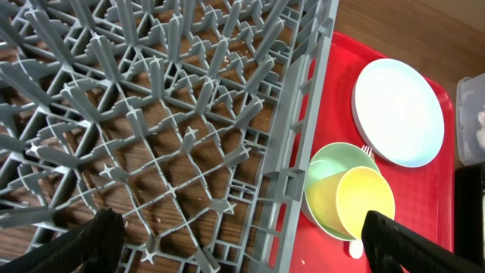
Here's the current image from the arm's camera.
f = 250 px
The approach depth from the fingertips to the plate seen at (396, 108) is about 0.324m.
Horizontally, the plate seen at (396, 108) is offset from the gripper to the right.
